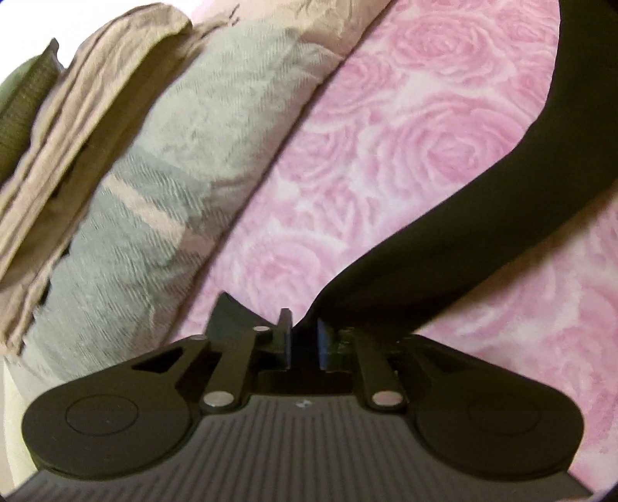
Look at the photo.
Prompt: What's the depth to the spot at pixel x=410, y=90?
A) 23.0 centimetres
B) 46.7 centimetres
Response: A) 23.0 centimetres

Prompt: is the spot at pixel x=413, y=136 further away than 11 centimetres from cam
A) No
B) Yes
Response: B) Yes

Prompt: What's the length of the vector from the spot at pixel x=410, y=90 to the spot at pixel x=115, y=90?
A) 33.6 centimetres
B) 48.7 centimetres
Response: A) 33.6 centimetres

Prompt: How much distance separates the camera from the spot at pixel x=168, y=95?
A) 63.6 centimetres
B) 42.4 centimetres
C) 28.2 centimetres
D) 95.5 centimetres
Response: C) 28.2 centimetres

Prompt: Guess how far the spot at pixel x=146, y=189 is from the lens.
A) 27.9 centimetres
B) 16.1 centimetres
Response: A) 27.9 centimetres

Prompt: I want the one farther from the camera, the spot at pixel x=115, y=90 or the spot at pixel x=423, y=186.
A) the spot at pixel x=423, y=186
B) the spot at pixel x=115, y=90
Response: B) the spot at pixel x=115, y=90

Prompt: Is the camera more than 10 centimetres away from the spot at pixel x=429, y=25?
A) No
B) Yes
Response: B) Yes

